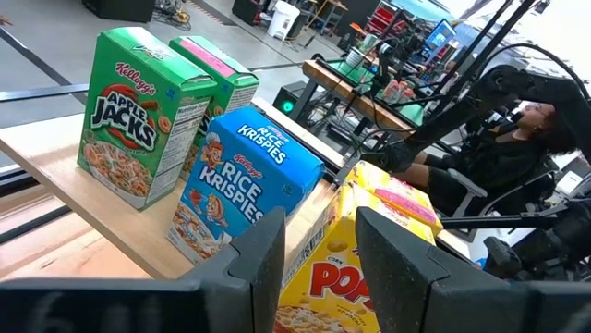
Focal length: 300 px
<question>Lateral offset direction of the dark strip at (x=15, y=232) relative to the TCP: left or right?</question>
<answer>Left.</answer>
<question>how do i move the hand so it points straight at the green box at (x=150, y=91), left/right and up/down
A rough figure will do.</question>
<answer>Left 0.11 meters, up 0.04 meters.</answer>
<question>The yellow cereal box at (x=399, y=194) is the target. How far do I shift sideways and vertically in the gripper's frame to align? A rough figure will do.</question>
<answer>Right 0.06 meters, down 0.04 meters.</answer>
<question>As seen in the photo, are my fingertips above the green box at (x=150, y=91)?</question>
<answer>No.</answer>
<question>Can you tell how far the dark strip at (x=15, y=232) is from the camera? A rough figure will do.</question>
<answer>0.33 meters.</answer>
